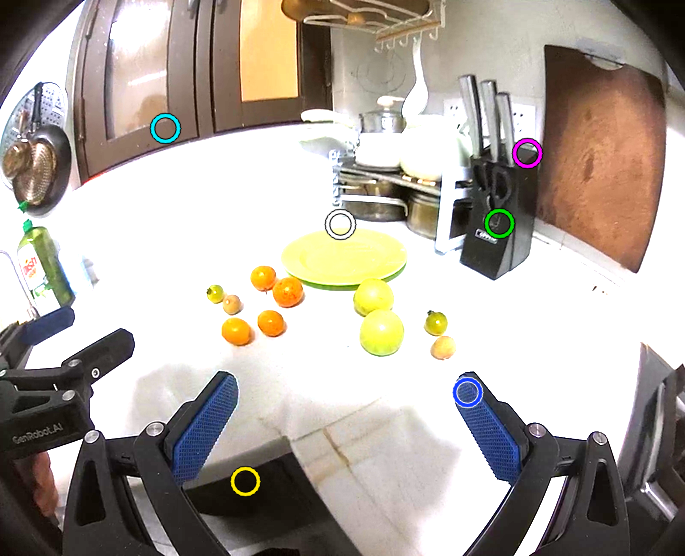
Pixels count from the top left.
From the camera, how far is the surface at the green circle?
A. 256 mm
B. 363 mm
B

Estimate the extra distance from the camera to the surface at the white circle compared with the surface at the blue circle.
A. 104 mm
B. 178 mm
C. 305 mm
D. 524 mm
D

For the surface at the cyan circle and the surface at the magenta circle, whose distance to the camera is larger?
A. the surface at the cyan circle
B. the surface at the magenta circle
A

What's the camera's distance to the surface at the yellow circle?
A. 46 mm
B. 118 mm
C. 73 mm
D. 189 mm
D

